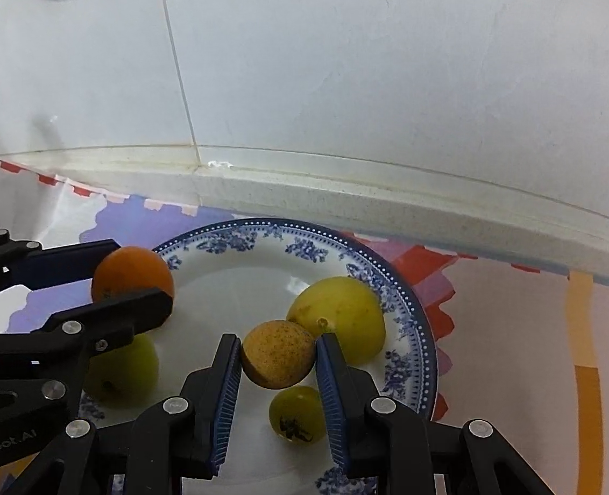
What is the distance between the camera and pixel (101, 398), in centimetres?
Approximately 13 centimetres.
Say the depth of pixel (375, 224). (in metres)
Approximately 0.23 metres.
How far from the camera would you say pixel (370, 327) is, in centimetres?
Approximately 15 centimetres.
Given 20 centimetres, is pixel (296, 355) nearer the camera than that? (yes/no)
Yes.
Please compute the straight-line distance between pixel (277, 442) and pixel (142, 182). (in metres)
Approximately 0.25 metres.
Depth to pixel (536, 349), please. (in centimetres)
Approximately 17 centimetres.
